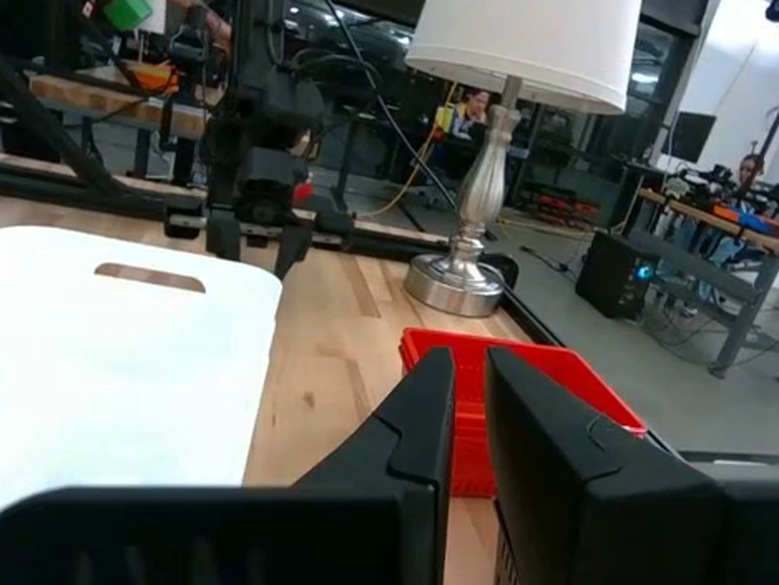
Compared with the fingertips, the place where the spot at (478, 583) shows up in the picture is lower.
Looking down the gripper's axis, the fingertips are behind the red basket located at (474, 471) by 0.190 m.
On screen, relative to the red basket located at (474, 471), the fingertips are higher.
